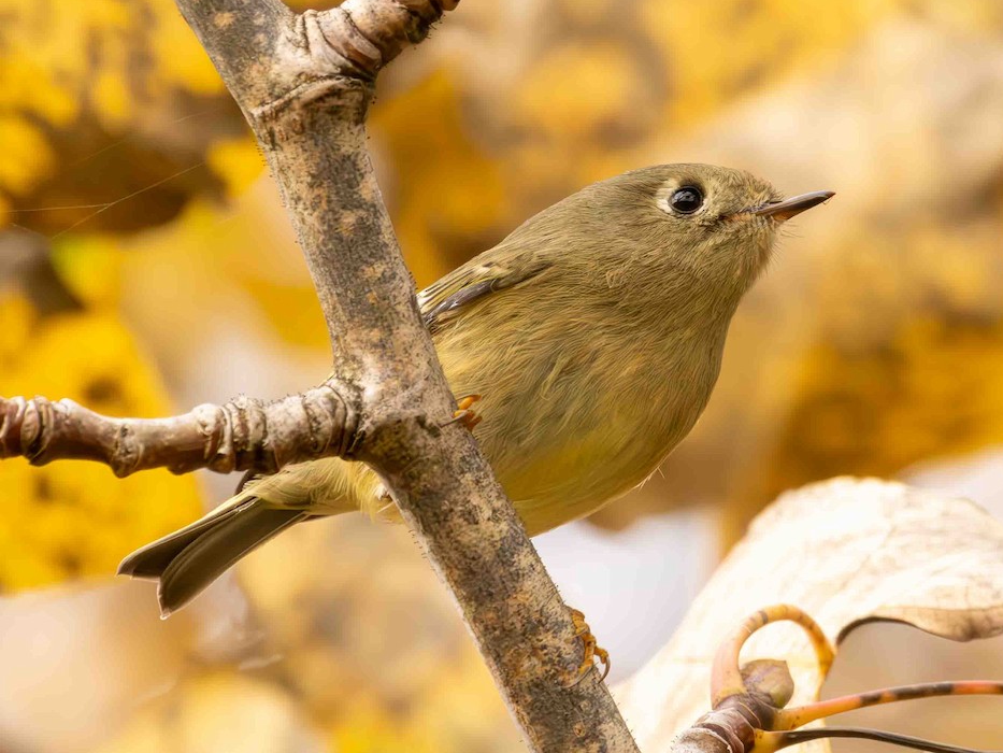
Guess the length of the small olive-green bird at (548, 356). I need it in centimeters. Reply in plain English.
Physically, the small olive-green bird at (548, 356) is about 9.7 centimeters in length.
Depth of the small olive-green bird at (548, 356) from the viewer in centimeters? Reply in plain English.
Looking through the camera, the small olive-green bird at (548, 356) is about 21.5 centimeters away.
